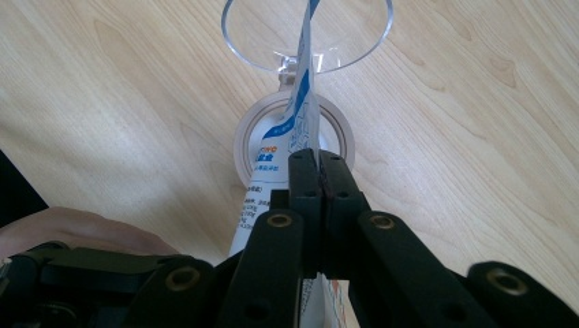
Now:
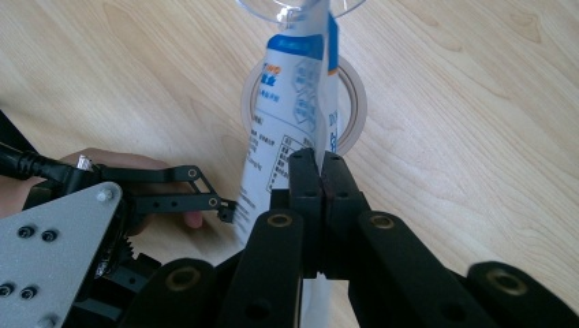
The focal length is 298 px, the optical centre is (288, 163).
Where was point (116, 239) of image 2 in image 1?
moved
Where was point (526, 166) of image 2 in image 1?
[498, 202]
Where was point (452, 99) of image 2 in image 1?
[434, 136]
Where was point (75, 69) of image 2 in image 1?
[62, 85]
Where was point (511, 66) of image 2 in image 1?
[489, 108]
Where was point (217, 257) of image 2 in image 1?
hidden
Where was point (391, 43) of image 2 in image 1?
[379, 79]
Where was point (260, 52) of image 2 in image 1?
[252, 81]
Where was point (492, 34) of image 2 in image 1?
[473, 77]
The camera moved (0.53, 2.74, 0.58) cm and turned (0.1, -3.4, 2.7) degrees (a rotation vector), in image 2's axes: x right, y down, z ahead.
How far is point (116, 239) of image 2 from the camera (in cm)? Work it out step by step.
In image 1: it moved, so can't triangulate
Depth ≈ 16.6 cm
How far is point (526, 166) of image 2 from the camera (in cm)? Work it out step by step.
In image 1: (498, 202)
Lens distortion: small
Corrected for the turn = (498, 202) rotated by (-0.1, 3.4, -2.7) degrees = (527, 194)
Disparity in y = 194 - 166 = 28 px
Pixels from centre = 194 - 163 = 31 px
Depth = (focal length × move down - pixels from centre × move ahead) / disparity = (298 × 2.74 - 31 × 0.58) / 28 = (816.52 - 17.98) / 28 = 798.54 / 28 = 28.5 cm
